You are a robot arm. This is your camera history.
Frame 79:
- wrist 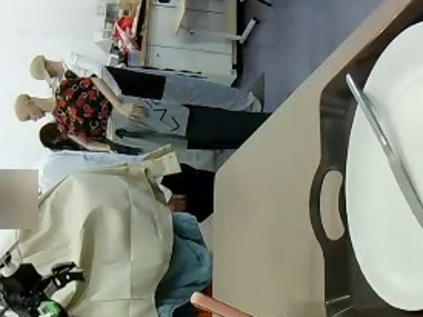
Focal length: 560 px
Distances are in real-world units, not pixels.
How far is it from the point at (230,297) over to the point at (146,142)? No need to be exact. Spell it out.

two hundred thirty-six centimetres

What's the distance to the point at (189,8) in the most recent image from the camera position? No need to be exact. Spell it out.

four hundred forty-five centimetres

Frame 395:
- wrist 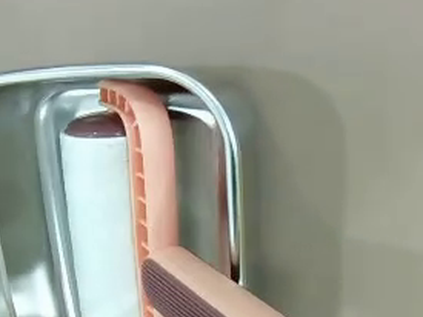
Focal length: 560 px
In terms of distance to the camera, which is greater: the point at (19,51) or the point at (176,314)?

the point at (19,51)

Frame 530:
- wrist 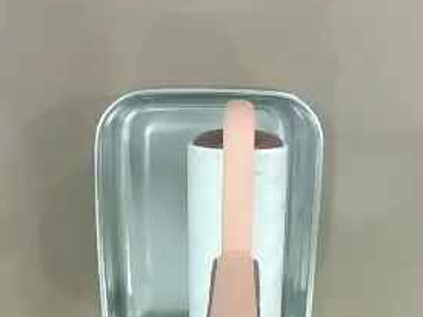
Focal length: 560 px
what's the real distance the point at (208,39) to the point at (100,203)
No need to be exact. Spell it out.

thirteen centimetres

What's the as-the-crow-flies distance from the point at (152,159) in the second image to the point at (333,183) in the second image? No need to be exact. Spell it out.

eight centimetres

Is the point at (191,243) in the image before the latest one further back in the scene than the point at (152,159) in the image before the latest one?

yes

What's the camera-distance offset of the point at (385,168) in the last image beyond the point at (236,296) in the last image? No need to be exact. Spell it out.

twenty-two centimetres

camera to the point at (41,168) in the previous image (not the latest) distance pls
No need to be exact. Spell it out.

twenty-seven centimetres

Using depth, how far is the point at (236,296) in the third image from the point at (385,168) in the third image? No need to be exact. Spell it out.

twenty-five centimetres

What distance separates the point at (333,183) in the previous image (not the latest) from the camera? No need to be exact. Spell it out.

twenty-two centimetres

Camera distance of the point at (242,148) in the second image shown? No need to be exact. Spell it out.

twenty-three centimetres

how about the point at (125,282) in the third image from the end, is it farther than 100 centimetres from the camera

yes

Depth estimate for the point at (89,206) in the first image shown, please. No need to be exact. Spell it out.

one hundred seventy-five centimetres

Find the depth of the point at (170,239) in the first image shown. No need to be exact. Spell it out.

one hundred eighty centimetres

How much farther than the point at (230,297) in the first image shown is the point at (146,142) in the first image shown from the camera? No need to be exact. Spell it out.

two hundred twenty-eight centimetres

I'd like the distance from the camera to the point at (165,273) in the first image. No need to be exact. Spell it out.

one hundred seventy-seven centimetres

